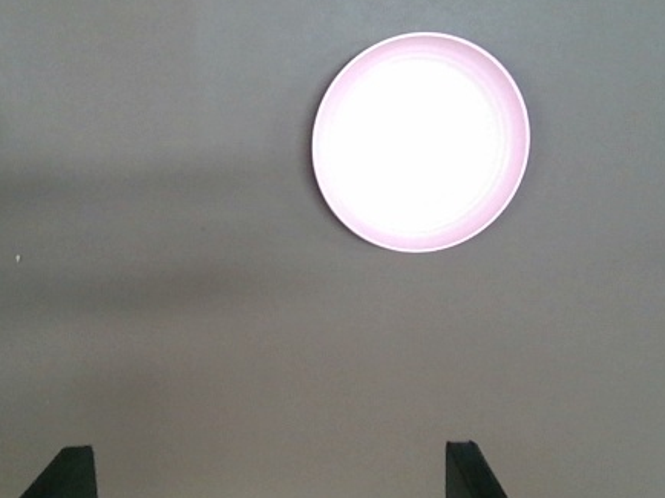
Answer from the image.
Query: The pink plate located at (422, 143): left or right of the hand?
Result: right
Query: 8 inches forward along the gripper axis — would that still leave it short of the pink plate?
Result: yes
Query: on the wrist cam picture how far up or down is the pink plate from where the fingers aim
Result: up 4.0 inches
